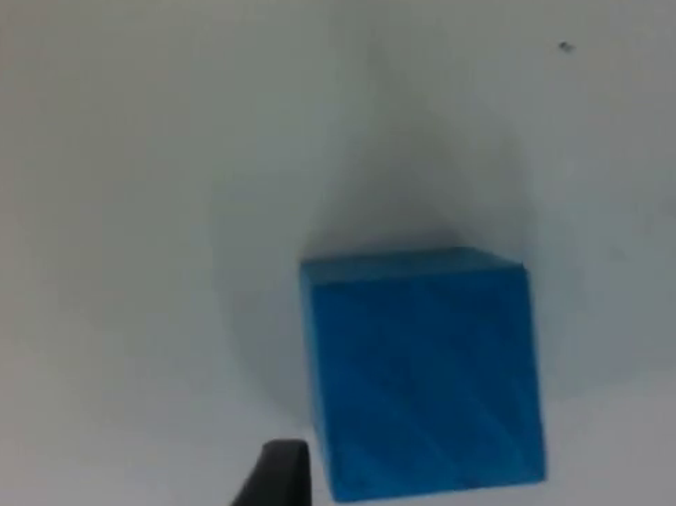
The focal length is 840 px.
From this vantage point, how far off is pixel <444, 90>? 9.4 inches
how much farther is pixel <598, 388> compared to the blue cube at pixel <421, 370> 2.2 inches
What's the depth to pixel <31, 417>? 9.1 inches
